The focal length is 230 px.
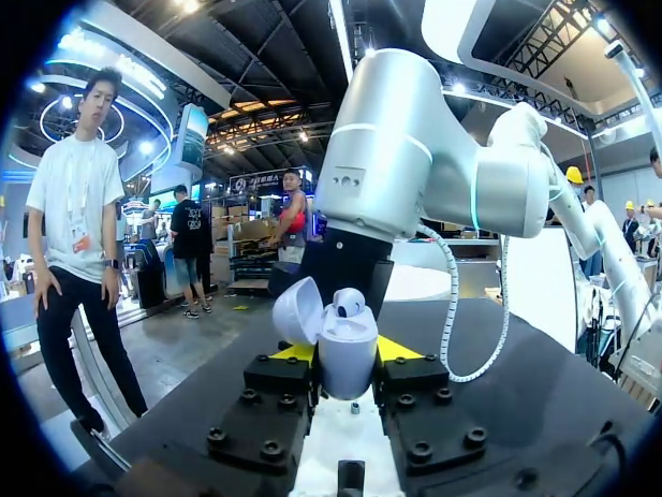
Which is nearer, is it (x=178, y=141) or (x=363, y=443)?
(x=363, y=443)

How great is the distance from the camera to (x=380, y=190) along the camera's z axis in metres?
0.153

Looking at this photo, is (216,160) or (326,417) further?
(216,160)

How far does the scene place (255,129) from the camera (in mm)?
5019

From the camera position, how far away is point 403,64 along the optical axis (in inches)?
5.67

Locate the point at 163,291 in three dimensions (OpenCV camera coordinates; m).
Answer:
(-2.095, 0.517, 2.210)

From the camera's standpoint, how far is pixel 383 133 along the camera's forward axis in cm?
15.1

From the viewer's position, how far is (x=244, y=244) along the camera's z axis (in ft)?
10.732

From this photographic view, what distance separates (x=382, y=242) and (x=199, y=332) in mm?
2219

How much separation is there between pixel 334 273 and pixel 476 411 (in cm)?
24.3

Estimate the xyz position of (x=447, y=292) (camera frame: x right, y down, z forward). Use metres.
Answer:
(0.462, 0.175, 0.800)

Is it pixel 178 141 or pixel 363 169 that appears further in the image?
pixel 178 141

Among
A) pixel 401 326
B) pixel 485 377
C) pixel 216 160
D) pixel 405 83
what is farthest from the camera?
pixel 216 160

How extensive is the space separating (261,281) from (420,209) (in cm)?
317.1

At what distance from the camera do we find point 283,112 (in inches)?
191.72

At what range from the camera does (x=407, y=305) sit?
60.9 cm

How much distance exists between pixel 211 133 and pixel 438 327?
21.857 ft

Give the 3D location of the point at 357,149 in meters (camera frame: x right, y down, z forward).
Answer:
(0.019, -0.074, 0.156)

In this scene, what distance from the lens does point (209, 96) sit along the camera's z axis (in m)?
2.687

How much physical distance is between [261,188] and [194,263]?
3.746 meters

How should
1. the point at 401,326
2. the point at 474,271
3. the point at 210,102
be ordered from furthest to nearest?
the point at 210,102
the point at 474,271
the point at 401,326

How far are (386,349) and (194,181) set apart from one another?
412.2cm

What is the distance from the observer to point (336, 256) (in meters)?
0.177
